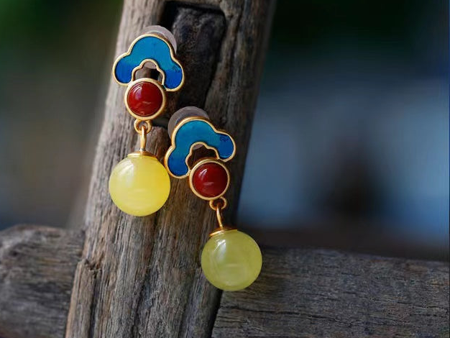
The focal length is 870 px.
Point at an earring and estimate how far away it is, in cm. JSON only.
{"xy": [144, 106], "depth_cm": 11.9}
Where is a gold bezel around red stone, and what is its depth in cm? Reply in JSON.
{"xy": [157, 86], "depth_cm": 11.9}
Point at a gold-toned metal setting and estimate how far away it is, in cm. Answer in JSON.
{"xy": [150, 60], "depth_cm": 12.1}
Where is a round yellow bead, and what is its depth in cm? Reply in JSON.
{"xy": [139, 185], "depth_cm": 11.8}
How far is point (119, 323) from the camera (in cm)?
12.6
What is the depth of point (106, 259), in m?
0.13
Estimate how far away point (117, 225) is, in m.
0.13
